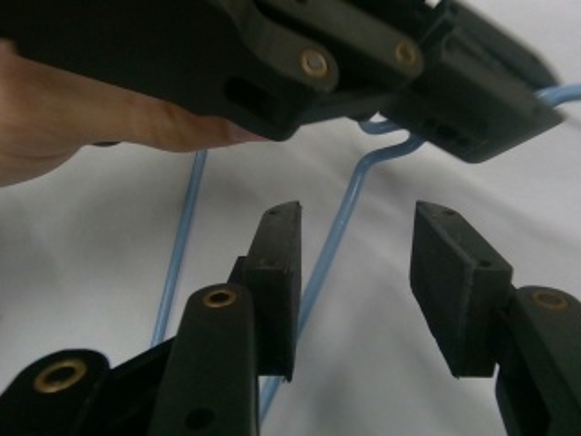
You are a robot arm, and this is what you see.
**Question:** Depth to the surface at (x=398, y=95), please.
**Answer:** 7.7 cm

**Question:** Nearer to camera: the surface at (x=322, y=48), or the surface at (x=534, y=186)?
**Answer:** the surface at (x=322, y=48)

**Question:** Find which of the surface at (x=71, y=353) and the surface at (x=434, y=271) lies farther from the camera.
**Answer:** the surface at (x=434, y=271)

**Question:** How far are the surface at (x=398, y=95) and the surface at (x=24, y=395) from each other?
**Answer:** 8.3 cm

